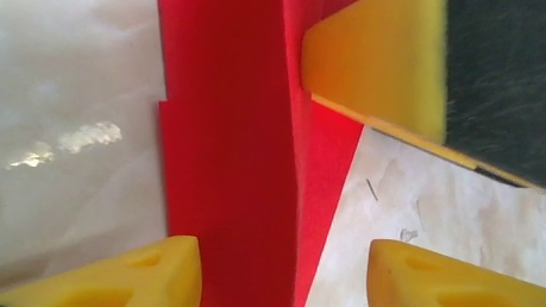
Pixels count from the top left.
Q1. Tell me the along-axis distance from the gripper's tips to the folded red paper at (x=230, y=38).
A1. 41 mm.

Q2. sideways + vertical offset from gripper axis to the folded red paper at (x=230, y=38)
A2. 14 mm to the left, 32 mm up.

